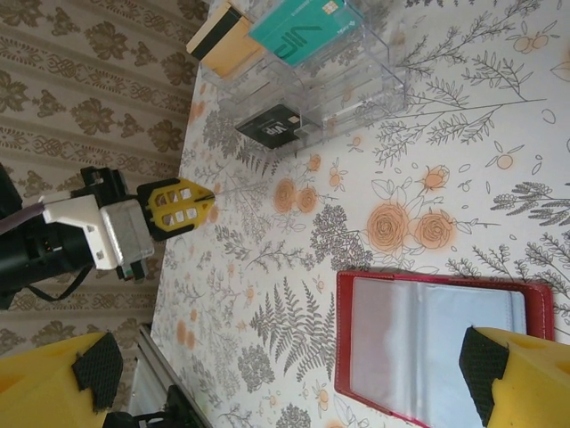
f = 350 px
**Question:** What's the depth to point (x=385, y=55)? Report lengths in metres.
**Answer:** 0.292

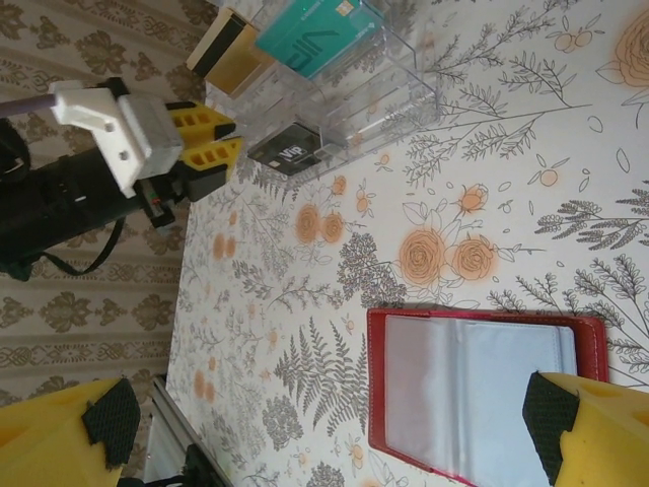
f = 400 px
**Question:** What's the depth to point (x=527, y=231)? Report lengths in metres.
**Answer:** 0.227

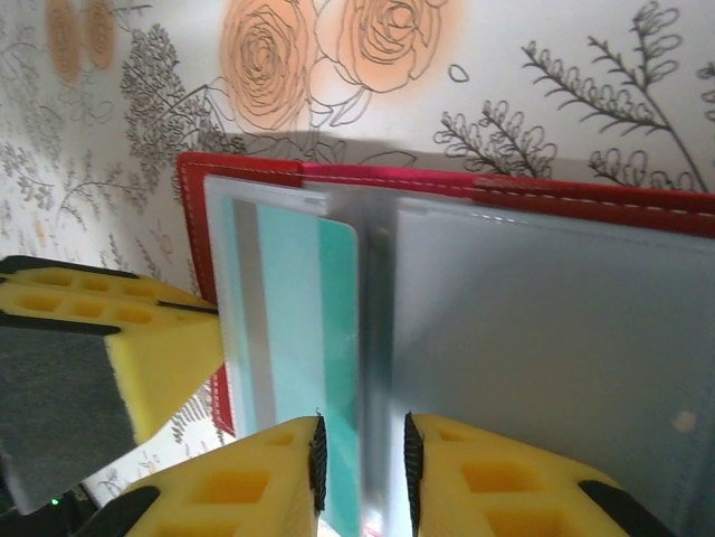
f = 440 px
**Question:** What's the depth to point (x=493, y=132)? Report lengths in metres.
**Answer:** 0.082

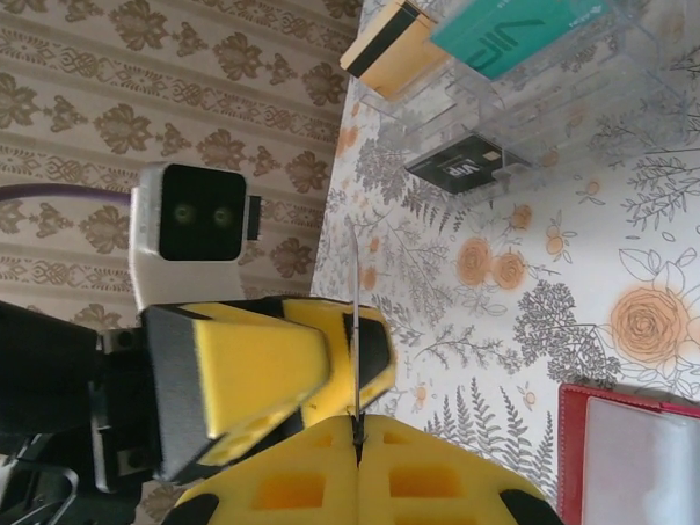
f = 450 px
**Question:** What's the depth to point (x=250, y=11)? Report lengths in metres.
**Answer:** 0.667

